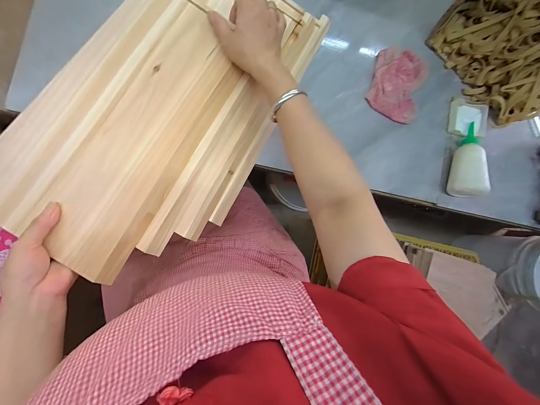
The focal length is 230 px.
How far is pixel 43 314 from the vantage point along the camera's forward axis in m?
0.285

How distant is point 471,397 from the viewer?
4.52 inches

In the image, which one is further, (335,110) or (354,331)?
(335,110)

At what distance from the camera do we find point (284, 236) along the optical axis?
21.81 inches

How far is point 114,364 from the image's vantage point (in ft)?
0.590

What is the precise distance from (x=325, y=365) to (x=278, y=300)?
2.31 inches

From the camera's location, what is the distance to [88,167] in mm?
332

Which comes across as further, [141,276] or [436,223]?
[436,223]

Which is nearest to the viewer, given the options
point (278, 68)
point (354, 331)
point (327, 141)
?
point (354, 331)

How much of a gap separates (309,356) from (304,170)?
0.214m

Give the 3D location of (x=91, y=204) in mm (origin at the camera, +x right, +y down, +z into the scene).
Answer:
(-254, 3, 329)

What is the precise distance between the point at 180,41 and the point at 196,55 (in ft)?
0.109

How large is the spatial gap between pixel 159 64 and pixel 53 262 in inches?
12.50

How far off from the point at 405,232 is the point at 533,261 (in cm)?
45.8

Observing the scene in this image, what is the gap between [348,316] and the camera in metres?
0.173

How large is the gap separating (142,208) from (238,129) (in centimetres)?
19.6

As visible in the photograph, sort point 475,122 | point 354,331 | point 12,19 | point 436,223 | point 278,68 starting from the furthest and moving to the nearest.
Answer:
1. point 436,223
2. point 475,122
3. point 12,19
4. point 278,68
5. point 354,331

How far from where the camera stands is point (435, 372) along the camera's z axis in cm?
12.8

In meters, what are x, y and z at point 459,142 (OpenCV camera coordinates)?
(0.396, -0.124, 0.482)

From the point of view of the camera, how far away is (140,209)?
0.337 meters

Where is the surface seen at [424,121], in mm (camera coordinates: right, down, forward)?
(315, -165, 471)

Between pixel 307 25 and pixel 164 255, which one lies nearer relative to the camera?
pixel 307 25

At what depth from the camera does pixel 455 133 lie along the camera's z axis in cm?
48.5
